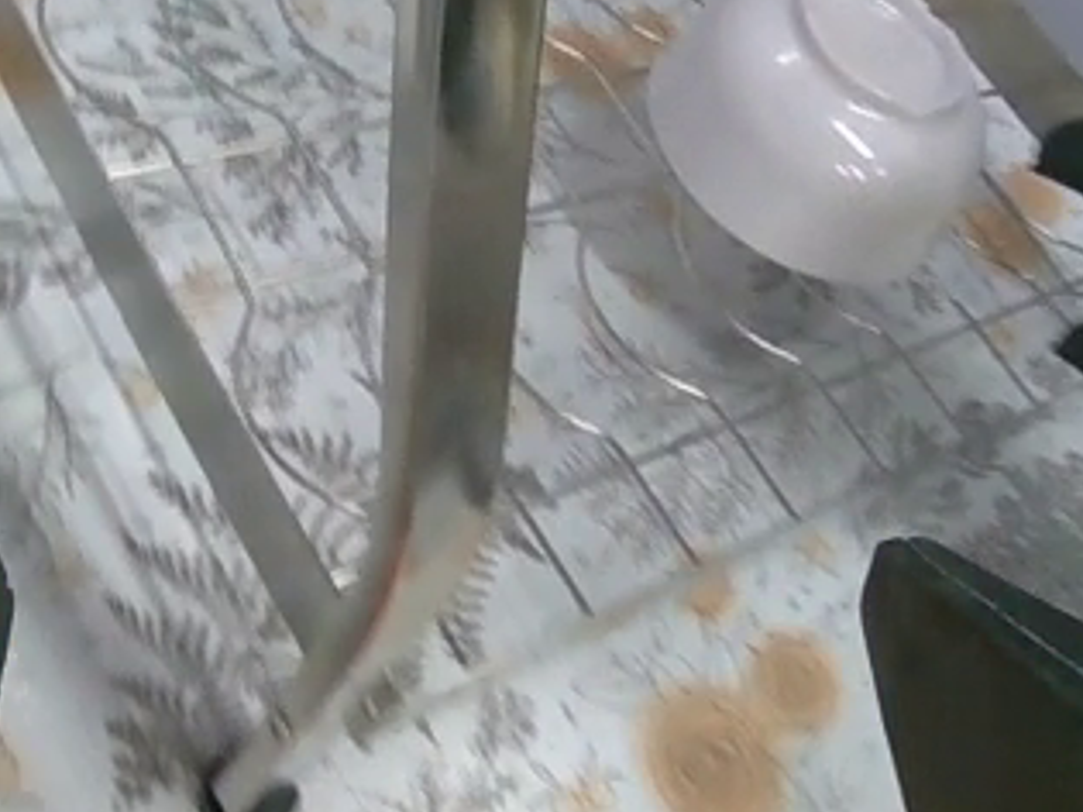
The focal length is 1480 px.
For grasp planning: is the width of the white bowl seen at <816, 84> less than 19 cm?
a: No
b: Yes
b
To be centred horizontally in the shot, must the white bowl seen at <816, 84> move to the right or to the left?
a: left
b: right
a
